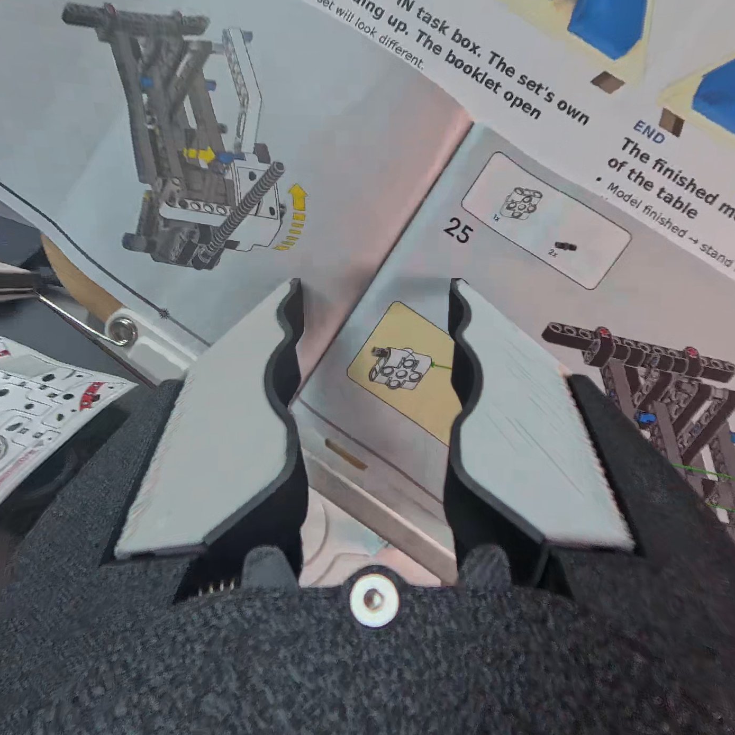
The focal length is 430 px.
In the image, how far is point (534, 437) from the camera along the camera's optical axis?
3.12 inches

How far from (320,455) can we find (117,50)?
168 mm

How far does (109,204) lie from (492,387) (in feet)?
0.517

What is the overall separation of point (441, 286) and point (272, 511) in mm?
103

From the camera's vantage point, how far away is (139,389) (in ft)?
1.090

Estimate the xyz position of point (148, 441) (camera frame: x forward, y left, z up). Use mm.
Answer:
(80, 39, -13)

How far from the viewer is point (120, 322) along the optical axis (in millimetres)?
159

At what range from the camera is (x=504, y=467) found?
0.074 m

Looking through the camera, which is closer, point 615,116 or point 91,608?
point 91,608

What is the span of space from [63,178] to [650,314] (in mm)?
224

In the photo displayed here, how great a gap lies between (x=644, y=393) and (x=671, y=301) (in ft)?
0.107

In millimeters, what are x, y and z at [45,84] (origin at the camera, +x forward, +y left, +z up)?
(158, 124, 110)

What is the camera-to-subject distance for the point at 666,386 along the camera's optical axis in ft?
0.481

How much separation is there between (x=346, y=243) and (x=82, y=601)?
0.118m

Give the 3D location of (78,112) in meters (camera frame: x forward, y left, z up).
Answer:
(0.157, 0.110, 0.098)

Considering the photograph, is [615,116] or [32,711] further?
[615,116]

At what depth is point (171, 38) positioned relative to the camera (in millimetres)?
145

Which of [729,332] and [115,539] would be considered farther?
[729,332]

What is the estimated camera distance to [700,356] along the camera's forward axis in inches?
5.63

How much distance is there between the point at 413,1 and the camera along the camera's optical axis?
134 millimetres

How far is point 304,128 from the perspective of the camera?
140 mm
